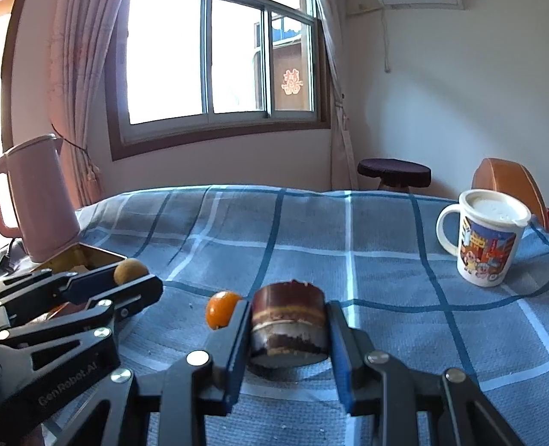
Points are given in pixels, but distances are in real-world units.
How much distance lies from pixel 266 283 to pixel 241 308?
18.2 cm

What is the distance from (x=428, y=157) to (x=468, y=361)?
238.0 centimetres

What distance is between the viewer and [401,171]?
5.926 ft

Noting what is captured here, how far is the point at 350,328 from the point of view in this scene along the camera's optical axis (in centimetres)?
9.1

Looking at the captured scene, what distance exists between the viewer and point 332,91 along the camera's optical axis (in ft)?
7.140

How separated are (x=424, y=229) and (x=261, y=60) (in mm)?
1841

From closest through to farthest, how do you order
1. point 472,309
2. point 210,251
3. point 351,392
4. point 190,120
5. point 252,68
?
point 351,392
point 472,309
point 210,251
point 190,120
point 252,68

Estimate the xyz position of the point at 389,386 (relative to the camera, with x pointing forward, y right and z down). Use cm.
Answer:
(5.7, 3.2, 4.5)

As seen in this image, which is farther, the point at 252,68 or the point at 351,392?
the point at 252,68

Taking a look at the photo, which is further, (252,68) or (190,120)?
(252,68)

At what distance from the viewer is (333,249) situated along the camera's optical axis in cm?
34.2

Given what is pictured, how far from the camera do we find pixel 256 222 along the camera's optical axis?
0.386 meters

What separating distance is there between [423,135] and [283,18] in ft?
5.245

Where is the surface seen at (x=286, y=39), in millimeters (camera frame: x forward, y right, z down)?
(1839, 78, -1570)

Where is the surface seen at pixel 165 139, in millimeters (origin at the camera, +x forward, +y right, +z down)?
(1237, -566, -438)

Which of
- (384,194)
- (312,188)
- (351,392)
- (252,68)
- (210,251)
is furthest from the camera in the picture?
(312,188)

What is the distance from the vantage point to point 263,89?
5.788 feet

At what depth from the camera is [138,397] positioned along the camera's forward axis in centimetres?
5.8

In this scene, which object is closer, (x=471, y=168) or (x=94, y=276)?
(x=94, y=276)

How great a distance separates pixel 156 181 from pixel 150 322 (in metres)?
1.183

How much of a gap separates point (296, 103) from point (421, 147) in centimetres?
119.9

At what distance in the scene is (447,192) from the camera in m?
2.015

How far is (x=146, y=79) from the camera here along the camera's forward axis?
1137 millimetres
